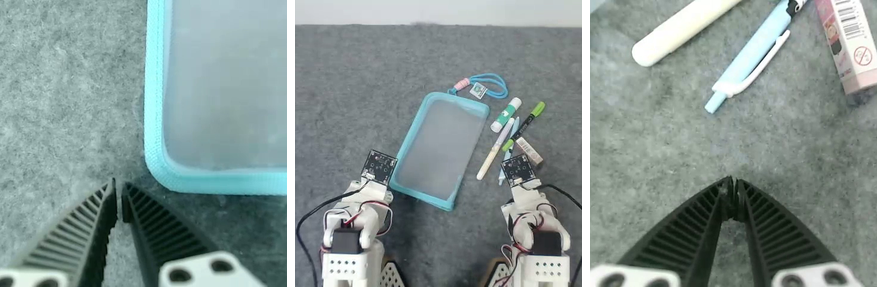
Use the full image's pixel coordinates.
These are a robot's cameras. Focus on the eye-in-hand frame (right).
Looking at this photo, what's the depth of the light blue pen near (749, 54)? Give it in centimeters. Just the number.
13.7
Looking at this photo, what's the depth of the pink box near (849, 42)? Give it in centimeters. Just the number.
13.4
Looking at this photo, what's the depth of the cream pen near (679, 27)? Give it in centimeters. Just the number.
13.2
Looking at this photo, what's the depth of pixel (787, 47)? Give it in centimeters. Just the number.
14.5
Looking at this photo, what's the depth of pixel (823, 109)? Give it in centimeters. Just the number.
14.4
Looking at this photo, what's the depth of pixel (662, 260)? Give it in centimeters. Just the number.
8.3
